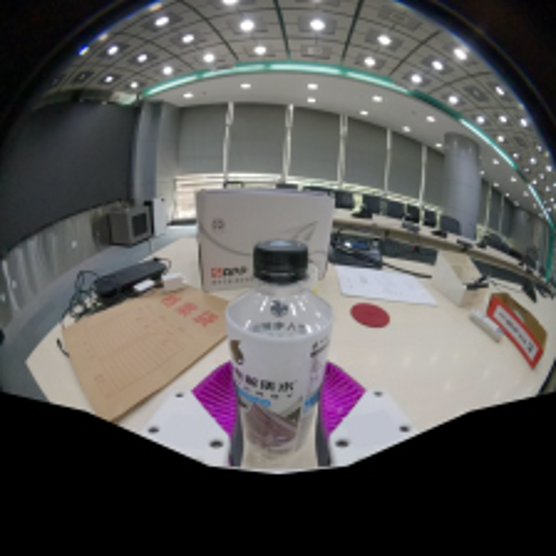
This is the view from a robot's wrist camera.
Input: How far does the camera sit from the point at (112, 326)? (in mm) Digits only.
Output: 307
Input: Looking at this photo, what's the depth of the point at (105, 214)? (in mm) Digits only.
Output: 2836
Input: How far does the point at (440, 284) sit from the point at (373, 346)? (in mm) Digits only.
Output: 433
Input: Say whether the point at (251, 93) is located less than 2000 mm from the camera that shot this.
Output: No.
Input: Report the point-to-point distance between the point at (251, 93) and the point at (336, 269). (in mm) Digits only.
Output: 4696
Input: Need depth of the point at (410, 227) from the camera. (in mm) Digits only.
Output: 1767
